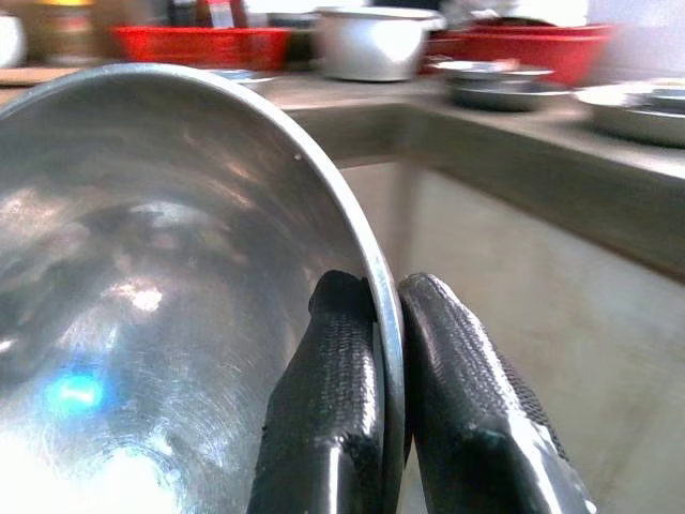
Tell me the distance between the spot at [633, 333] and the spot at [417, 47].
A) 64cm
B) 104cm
A) 64cm
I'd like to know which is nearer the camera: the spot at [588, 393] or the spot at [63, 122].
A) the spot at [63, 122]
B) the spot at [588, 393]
A) the spot at [63, 122]
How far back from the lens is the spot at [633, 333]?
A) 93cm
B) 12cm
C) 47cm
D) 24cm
C) 47cm
